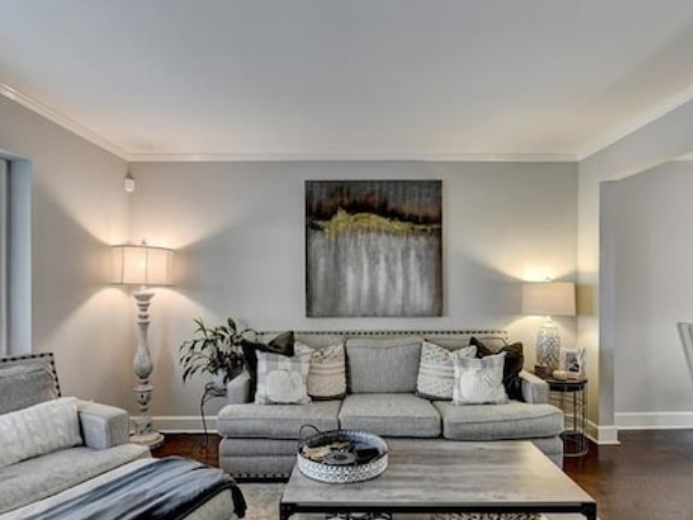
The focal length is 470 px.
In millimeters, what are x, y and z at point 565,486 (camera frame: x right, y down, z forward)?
(925, 957, 1963)

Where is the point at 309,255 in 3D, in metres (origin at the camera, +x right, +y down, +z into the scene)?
(-0.34, -0.04, 4.23)

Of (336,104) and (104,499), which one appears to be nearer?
(104,499)

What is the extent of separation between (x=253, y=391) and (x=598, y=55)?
302 cm

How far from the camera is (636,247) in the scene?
14.5 feet

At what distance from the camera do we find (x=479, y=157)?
4304 mm

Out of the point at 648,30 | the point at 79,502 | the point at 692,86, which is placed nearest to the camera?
the point at 79,502

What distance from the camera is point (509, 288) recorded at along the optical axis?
4289 millimetres

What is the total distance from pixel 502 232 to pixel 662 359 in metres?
1.91

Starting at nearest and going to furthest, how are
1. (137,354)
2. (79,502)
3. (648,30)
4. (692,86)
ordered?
(79,502) → (648,30) → (692,86) → (137,354)

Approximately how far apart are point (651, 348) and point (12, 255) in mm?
5250

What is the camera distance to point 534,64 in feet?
8.41

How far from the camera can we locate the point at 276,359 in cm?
347

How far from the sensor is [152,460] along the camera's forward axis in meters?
2.31

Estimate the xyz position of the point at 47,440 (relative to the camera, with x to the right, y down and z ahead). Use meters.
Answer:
(-1.51, 0.91, 2.30)

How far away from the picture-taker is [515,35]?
2260 mm

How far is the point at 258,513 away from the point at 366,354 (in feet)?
4.94

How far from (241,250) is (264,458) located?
73.2 inches

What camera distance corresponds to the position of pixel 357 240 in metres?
4.23

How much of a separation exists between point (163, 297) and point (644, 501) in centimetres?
391

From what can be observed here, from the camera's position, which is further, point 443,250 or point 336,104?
point 443,250

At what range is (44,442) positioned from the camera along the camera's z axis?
2281 millimetres

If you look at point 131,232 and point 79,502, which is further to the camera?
point 131,232
